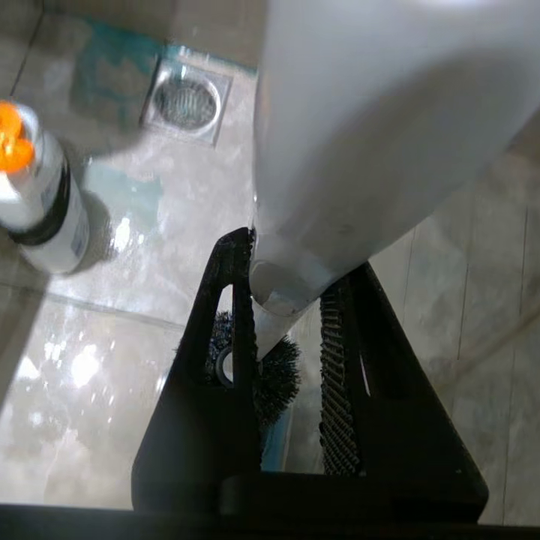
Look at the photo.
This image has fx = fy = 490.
Without touching the camera, which way should the floor drain be moved sideways so that it's centred horizontally in the frame?
A: left
B: right
B

Please say whether the floor drain is narrow enough for gripper fingers that open to 6 inches.
A: Yes
B: No
A

